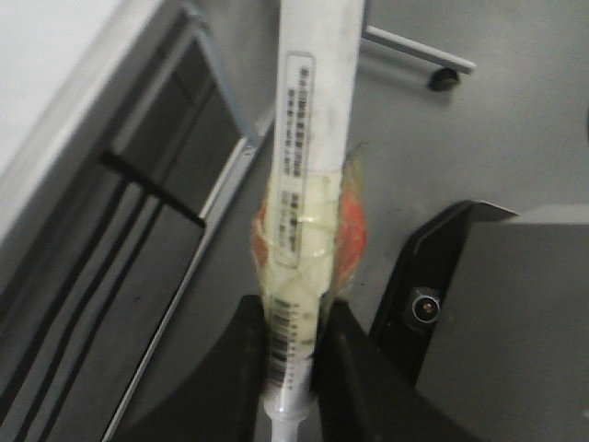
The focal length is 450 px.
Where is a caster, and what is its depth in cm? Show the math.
Position in the image: (444, 80)
Opposite edges: (430, 80), (459, 80)
Apparent span = 459 − 430 = 29 px
True span ≈ 6.8 cm
Distance from the camera = focal length × true span ÷ apparent span = 450 × 6.8 ÷ 29 = 105.5 cm
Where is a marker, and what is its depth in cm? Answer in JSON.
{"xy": [317, 110], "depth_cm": 8.3}
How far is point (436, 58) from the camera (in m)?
1.06
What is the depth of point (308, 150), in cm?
8.6
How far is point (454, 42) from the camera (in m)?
1.15
